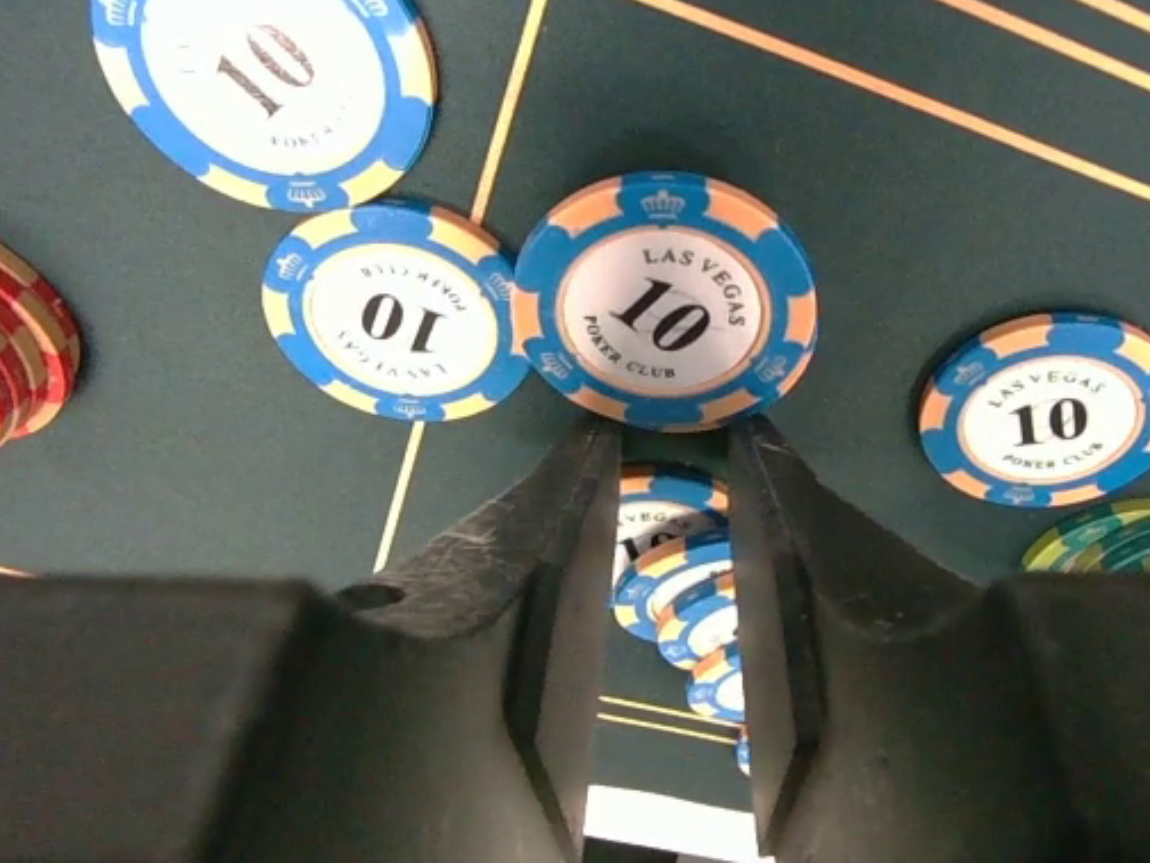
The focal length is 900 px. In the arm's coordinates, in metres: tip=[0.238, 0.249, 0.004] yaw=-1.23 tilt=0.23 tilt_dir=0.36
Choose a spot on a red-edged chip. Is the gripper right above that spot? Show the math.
Red-edged chip: at (30, 310)
Spot straight below the gripper: (674, 426)
Error right in the picture ≈ -0.092 m
Error up in the picture ≈ 0.027 m
Picture right, in the arm's axes = (cos(yaw), sin(yaw)) = (cos(-1.23), sin(-1.23)) = (0.334, -0.942)
Picture up, in the arm's axes = (-sin(yaw), cos(yaw)) = (0.942, 0.334)
Move = error right * picture right + error up * picture up = -0.092 * (0.334, -0.942) + 0.027 * (0.942, 0.334) = (-0.005, 0.096) m
Target = tip + move = (0.238, 0.249) + (-0.005, 0.096) = (0.233, 0.345) m
Distance to move = sqrt((-0.005)^2 + 0.096^2) = 0.096 m
Lined up (within 0.02 m)? 0.096 >= 0.02, so no
